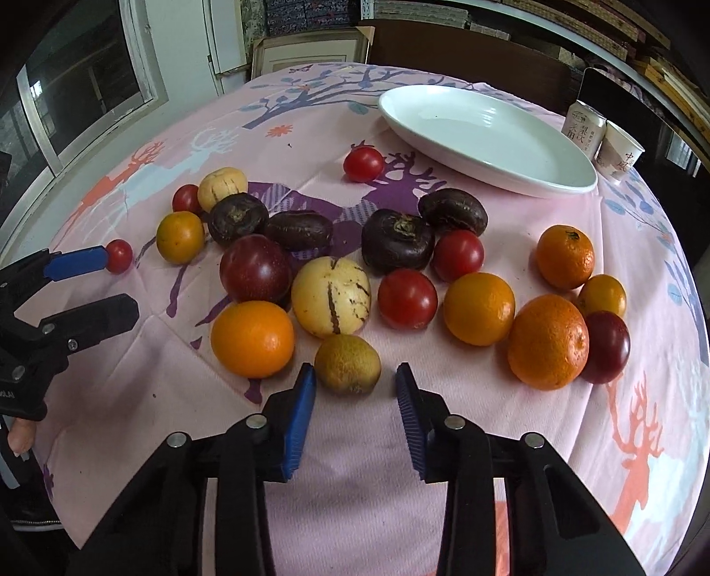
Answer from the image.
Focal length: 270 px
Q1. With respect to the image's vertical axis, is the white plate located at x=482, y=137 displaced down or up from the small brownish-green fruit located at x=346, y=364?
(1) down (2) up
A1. (2) up

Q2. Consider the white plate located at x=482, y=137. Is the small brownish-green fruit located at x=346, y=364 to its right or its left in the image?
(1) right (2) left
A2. (2) left

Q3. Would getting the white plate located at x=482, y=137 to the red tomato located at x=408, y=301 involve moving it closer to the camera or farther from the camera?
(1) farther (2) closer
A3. (2) closer

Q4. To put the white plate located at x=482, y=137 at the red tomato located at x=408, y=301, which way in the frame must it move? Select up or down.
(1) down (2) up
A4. (1) down

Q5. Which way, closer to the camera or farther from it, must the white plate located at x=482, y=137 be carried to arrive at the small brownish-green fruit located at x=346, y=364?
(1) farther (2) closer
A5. (2) closer

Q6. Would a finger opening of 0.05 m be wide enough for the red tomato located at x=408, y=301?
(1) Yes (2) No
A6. (1) Yes

